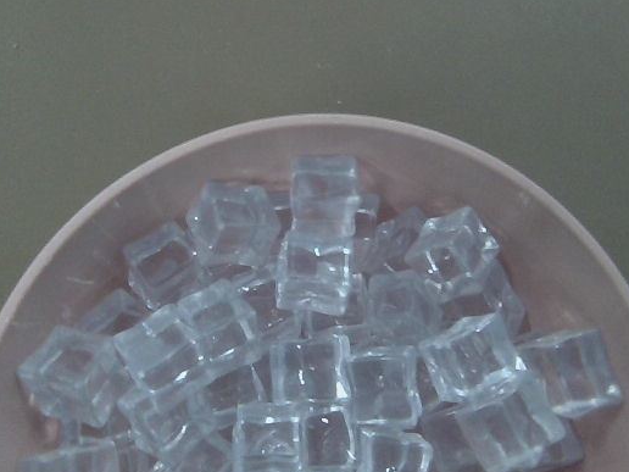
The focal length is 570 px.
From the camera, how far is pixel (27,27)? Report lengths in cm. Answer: 26.7
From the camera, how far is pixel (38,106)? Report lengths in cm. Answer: 26.3
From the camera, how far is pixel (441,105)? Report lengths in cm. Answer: 27.4
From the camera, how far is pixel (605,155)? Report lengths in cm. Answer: 27.6
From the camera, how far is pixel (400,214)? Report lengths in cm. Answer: 20.5
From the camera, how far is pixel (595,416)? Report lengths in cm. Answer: 19.1
